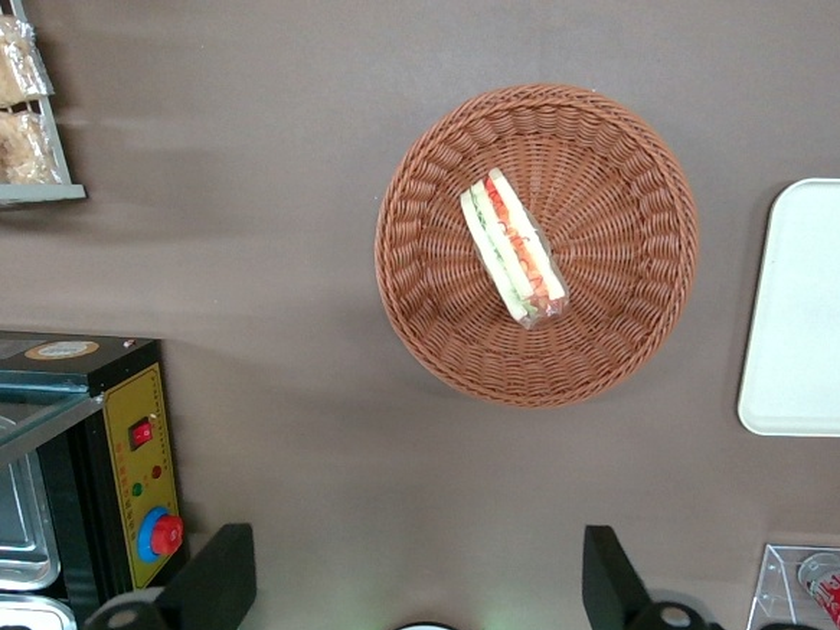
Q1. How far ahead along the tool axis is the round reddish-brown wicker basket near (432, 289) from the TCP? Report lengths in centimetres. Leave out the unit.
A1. 41.7

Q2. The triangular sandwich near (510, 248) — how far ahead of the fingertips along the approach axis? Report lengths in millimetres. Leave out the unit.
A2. 325

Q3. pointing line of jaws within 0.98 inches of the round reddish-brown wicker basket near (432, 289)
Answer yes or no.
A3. no

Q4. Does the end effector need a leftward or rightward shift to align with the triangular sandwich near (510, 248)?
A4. right

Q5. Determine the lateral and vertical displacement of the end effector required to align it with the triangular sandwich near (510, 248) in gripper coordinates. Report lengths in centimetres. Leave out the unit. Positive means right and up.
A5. [5.2, 8.8]

